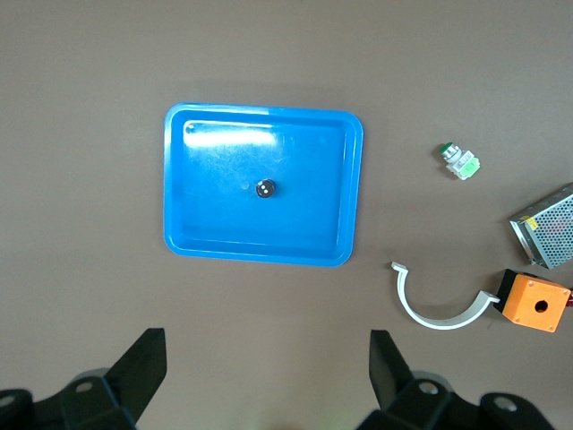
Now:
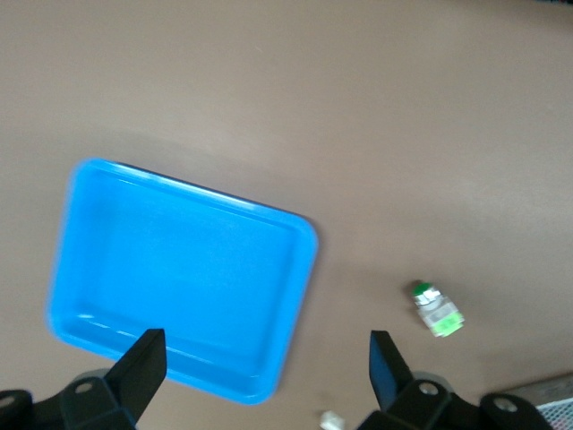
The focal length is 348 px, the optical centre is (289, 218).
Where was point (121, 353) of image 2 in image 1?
[232, 253]
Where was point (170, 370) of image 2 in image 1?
[272, 256]
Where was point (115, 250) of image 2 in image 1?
[206, 175]
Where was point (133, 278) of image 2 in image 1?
[224, 194]
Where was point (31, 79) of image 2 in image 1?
[112, 54]
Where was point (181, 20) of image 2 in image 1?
out of view
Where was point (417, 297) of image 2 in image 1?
[444, 153]
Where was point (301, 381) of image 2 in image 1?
[369, 241]
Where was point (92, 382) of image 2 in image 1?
on the gripper
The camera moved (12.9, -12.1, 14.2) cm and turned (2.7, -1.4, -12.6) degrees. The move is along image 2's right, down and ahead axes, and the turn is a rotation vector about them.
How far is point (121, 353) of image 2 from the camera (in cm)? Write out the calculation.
Match in image 1: (232, 253)
Lens distortion: small
Corrected for the turn = (232, 253) rotated by (-2.7, 1.4, 12.6) degrees = (232, 257)
Shift in x = 232 - 121 = 111 px
Pixels from centre = 232 - 289 = -57 px
Depth = (focal length * move right - pixels from centre * move ahead) / shift = (348 * 12.9 - (-57) * 14.2) / 111 = (4489.2 - (-809.4)) / 111 = 5298.6 / 111 = 47.7 cm
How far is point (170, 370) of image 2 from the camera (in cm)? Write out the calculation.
Match in image 1: (272, 256)
Lens distortion: small
Corrected for the turn = (272, 256) rotated by (-2.7, 1.4, 12.6) degrees = (271, 269)
Shift in x = 271 - 170 = 101 px
Pixels from centre = 271 - 289 = -18 px
Depth = (focal length * move right - pixels from centre * move ahead) / shift = (348 * 12.9 - (-18) * 14.2) / 101 = (4489.2 - (-255.6)) / 101 = 4744.8 / 101 = 47.0 cm
